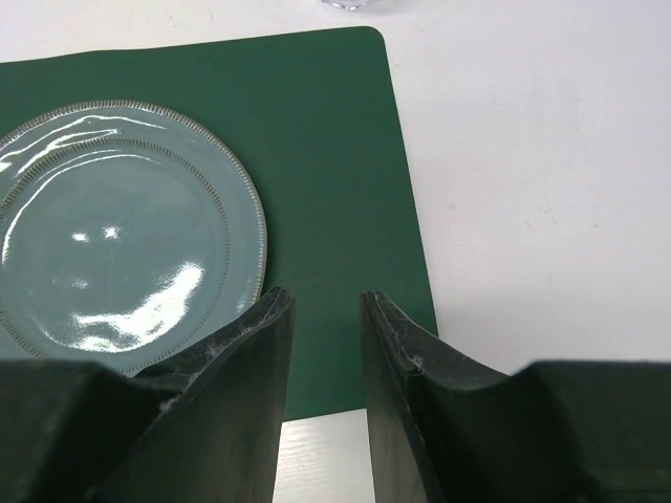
Only counting the approach direction, the placemat at pixel (301, 104) is forward of the fingertip plane by 21.5 cm.
The gap from the gripper tips to the plate at pixel (133, 222) is around 20.8 cm.
The lateral offset of the placemat at pixel (301, 104) from the gripper fingertips is 2.3 cm left.
